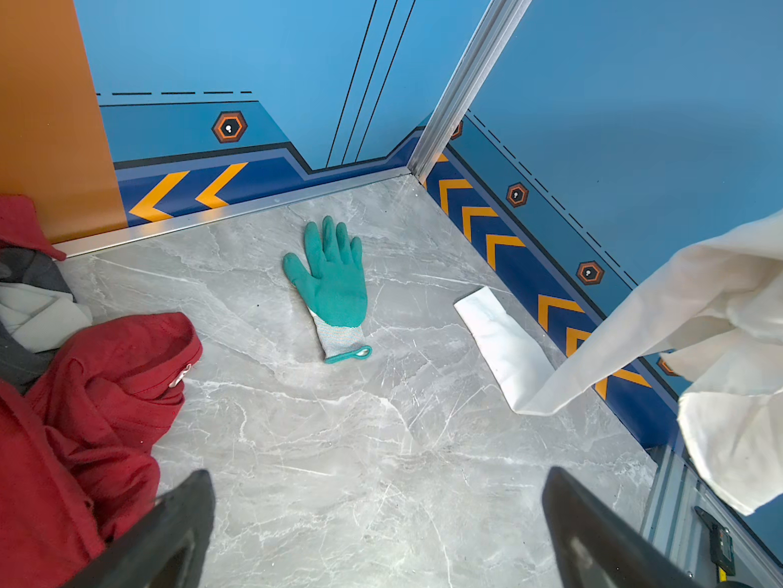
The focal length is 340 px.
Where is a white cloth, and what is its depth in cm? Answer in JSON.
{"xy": [521, 366], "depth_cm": 58.7}
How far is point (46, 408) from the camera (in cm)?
28.2
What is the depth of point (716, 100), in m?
0.454
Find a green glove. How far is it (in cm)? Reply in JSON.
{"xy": [334, 287], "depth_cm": 48.4}
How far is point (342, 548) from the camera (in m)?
0.347
